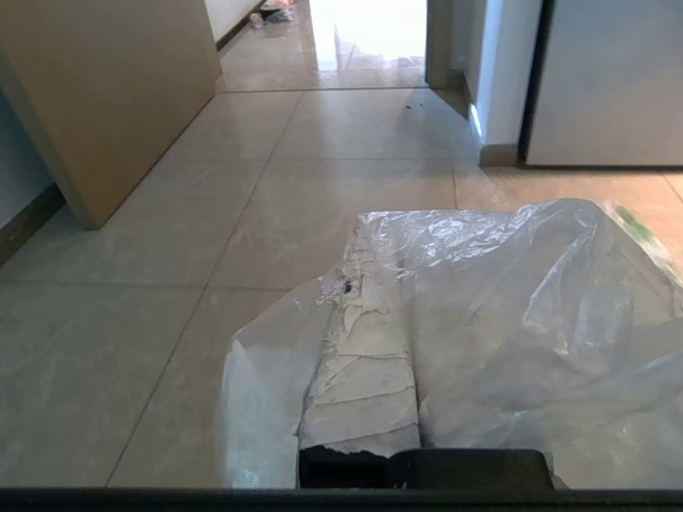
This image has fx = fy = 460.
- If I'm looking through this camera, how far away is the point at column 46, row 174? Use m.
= 1.410
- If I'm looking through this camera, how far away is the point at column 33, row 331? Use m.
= 1.048
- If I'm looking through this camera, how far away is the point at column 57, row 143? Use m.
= 1.173
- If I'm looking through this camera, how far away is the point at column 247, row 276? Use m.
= 1.130
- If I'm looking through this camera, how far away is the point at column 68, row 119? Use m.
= 1.204
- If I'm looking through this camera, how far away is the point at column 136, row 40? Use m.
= 1.484
